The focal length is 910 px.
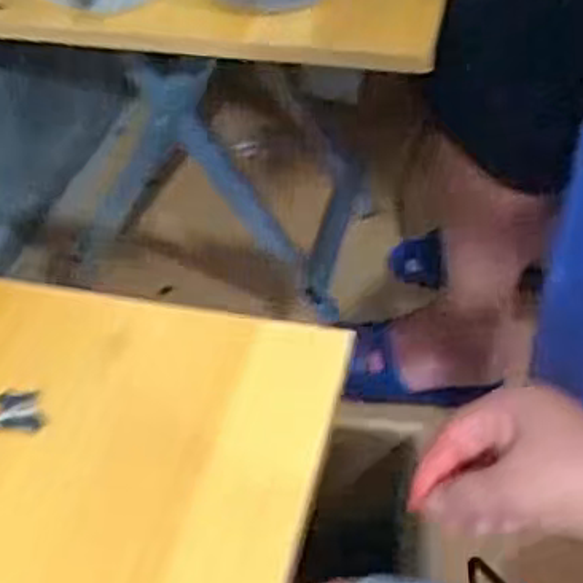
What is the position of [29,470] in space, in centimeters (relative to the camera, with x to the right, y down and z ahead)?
(-11.3, 7.7, 39.9)

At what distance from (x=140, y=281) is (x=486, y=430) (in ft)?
2.343

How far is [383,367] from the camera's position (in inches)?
38.58

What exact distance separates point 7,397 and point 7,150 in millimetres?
700

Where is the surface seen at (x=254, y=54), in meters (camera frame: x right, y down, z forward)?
(-0.027, -0.170, 0.640)

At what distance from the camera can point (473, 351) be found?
954 mm

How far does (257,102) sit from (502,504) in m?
0.818

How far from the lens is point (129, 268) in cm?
108.7

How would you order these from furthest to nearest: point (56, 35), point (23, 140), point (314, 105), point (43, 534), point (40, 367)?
point (314, 105) → point (23, 140) → point (56, 35) → point (40, 367) → point (43, 534)

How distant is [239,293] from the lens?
1.104m

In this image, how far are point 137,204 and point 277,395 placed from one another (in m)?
0.765

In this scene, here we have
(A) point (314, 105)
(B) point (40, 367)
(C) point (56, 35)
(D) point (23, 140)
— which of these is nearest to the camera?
(B) point (40, 367)

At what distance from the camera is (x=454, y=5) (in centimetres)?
71.0

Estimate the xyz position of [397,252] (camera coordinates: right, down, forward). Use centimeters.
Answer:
(12.2, -4.6, 104.4)

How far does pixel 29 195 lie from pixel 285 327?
2.448 ft

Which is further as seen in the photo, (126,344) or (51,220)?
(51,220)

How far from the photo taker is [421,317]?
960 mm

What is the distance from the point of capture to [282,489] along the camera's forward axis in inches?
15.70

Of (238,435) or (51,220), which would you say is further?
(51,220)

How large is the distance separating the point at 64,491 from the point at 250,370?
0.096 meters

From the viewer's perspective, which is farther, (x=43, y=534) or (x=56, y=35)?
(x=56, y=35)

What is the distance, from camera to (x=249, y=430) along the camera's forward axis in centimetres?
40.9

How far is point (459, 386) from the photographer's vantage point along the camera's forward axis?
3.171ft
